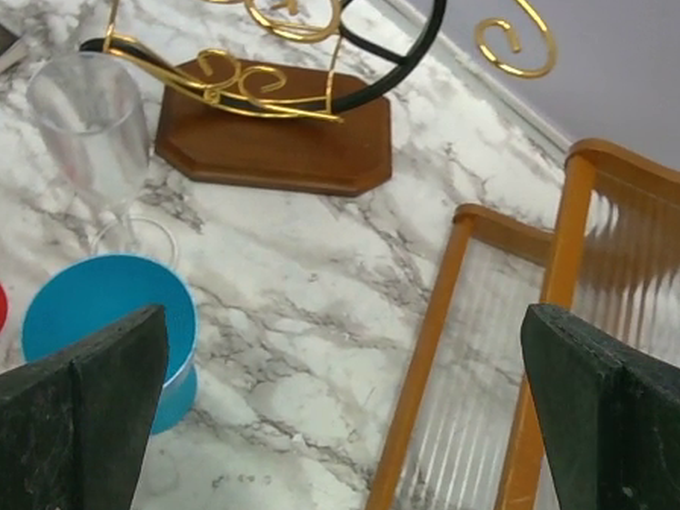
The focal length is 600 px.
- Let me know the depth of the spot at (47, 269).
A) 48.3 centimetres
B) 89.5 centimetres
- A)
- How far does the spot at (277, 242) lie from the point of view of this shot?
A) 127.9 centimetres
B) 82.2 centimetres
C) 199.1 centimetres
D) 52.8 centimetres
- D)
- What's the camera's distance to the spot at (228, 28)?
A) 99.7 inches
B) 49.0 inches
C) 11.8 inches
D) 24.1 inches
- D)
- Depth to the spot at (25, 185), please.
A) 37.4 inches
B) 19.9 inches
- B)
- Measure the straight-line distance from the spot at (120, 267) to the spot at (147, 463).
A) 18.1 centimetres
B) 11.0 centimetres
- A)
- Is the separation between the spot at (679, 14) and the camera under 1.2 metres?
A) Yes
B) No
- A)
